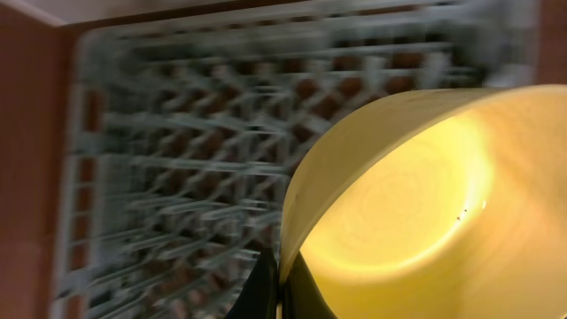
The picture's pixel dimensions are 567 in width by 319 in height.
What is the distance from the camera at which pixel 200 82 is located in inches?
16.02

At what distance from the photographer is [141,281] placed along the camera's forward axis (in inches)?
16.56

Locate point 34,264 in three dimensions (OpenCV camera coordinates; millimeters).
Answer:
(-452, 189, 517)

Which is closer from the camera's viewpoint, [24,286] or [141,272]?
[141,272]

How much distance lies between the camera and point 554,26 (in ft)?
0.957

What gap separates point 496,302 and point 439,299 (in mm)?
24

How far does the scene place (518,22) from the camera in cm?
21.8

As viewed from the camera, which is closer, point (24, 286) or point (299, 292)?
point (299, 292)

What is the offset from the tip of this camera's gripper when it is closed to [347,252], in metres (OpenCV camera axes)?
(0.035, 0.016, 0.059)

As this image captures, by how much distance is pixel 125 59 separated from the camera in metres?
0.425

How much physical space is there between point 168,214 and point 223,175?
108 millimetres

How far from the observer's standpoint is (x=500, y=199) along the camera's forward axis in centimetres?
14.2

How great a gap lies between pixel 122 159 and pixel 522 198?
18.44 inches

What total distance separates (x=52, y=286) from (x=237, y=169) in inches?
11.28

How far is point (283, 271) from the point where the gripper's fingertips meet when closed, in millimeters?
20

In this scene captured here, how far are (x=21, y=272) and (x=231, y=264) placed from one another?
1.355 feet

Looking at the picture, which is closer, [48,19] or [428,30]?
[428,30]

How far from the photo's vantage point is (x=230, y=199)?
1.270ft

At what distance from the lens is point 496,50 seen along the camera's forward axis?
223mm

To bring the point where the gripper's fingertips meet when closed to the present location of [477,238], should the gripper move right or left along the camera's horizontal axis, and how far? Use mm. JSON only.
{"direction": "right", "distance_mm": 101}

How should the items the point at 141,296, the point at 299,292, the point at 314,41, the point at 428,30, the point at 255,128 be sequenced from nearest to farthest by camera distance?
1. the point at 299,292
2. the point at 428,30
3. the point at 314,41
4. the point at 255,128
5. the point at 141,296

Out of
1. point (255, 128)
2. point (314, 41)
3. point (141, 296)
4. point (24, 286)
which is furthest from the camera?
point (24, 286)

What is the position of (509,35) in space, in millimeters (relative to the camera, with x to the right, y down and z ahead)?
(174, -97, 219)

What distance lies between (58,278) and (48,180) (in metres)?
0.248

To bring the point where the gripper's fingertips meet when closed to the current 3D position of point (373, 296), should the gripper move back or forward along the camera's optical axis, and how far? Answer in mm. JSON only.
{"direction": "forward", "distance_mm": 54}

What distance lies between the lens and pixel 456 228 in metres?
0.153

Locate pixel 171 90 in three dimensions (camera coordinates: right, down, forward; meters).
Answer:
(-0.167, -0.103, 0.426)
